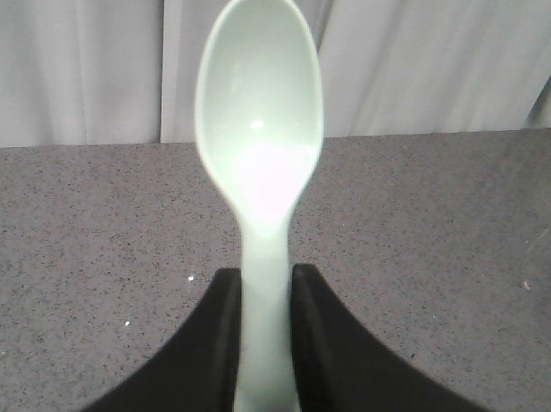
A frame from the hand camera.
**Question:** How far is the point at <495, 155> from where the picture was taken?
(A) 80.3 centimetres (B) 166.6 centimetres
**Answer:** A

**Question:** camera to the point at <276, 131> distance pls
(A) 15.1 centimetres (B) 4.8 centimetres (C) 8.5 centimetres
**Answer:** A

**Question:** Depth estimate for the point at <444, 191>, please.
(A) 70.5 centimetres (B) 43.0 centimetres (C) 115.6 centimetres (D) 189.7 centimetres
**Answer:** A

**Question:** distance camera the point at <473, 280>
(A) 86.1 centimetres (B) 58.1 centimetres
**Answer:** B

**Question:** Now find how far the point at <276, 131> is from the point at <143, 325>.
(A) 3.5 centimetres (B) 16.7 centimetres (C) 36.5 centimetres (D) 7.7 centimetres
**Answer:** C

